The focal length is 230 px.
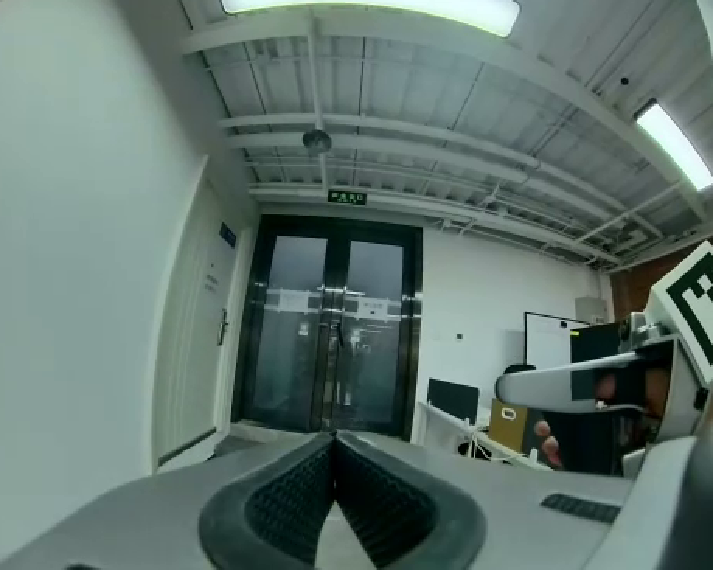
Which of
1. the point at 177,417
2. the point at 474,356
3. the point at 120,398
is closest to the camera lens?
the point at 120,398

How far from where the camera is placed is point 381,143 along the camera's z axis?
1.740 metres

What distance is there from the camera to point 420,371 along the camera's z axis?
2307 mm

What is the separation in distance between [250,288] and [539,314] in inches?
125.05

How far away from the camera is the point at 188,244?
135.4cm

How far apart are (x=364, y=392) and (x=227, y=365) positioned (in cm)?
141.1

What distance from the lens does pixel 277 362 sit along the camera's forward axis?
2297mm

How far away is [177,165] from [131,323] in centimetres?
94.6

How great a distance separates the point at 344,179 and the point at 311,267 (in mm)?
1015

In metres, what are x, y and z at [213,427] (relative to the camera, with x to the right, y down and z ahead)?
(-1.311, 1.299, 1.669)

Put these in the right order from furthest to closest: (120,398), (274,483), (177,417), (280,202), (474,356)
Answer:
1. (280,202)
2. (474,356)
3. (177,417)
4. (120,398)
5. (274,483)

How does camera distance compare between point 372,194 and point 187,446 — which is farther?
point 372,194

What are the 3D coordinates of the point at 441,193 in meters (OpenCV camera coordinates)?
(0.929, -1.004, 2.488)

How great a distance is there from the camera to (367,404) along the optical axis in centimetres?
225.3

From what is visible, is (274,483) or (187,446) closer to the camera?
(274,483)

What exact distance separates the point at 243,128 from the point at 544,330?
3474 mm

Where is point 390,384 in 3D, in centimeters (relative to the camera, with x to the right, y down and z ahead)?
(37.9, 104.4, 234.0)

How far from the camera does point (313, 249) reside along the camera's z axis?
269.2 cm

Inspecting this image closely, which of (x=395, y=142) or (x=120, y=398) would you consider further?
(x=395, y=142)

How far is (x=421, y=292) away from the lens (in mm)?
2553

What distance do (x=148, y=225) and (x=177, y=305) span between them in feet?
1.853

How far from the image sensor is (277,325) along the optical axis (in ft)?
7.915

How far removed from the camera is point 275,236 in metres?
2.694
